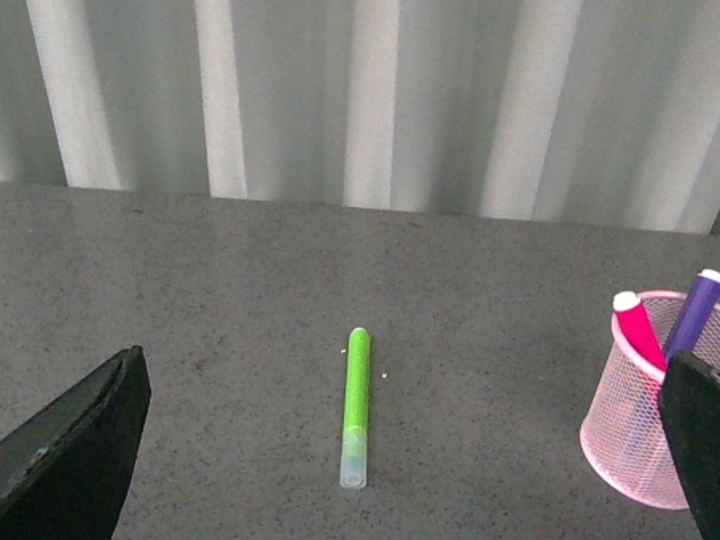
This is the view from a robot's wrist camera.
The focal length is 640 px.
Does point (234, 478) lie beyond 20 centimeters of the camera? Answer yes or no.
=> Yes.
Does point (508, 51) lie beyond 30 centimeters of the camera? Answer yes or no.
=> Yes.
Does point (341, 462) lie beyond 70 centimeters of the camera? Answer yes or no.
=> No.
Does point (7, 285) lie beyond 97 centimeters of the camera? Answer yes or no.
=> No.
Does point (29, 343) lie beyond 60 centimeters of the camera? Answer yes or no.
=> No.
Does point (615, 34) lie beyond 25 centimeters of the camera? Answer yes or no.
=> Yes.
